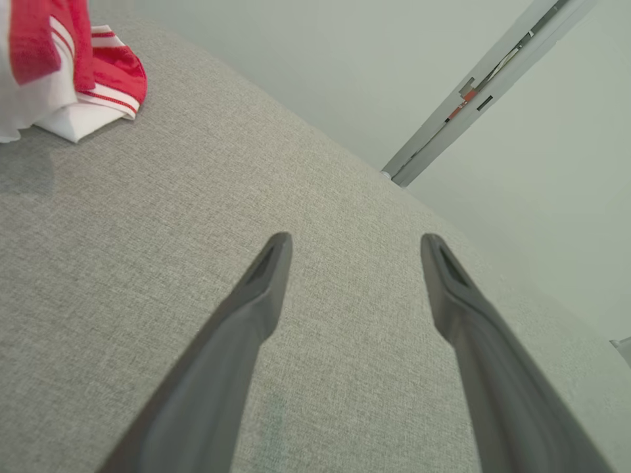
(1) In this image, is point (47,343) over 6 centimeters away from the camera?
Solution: Yes.
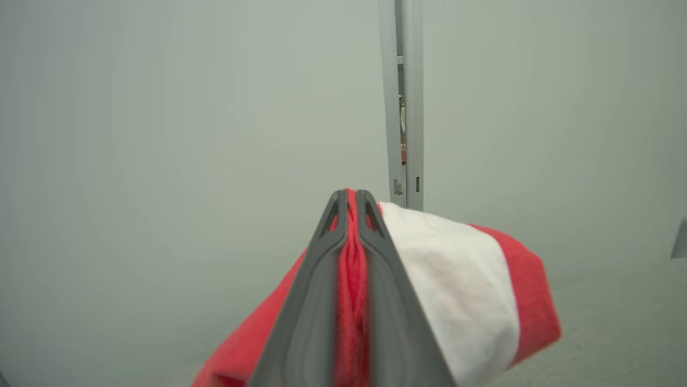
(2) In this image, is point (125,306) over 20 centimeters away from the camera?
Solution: Yes.
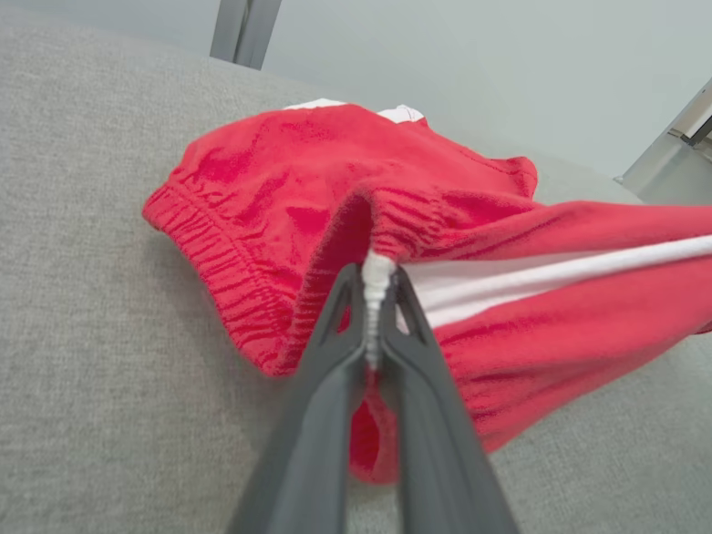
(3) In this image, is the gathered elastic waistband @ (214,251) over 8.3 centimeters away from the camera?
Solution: Yes.
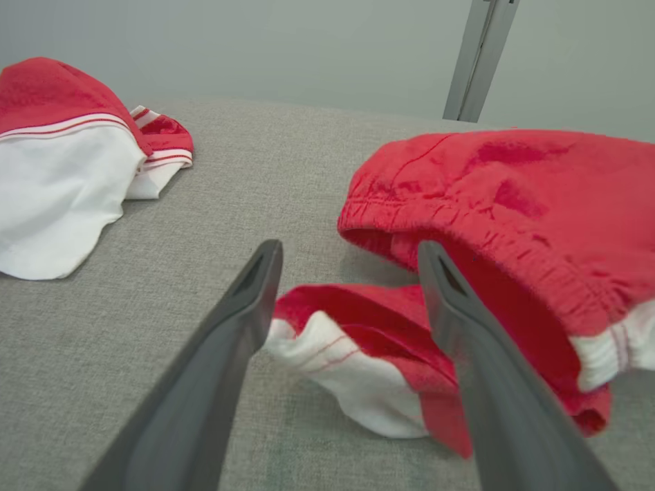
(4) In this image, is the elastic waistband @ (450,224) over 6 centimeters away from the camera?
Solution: Yes.
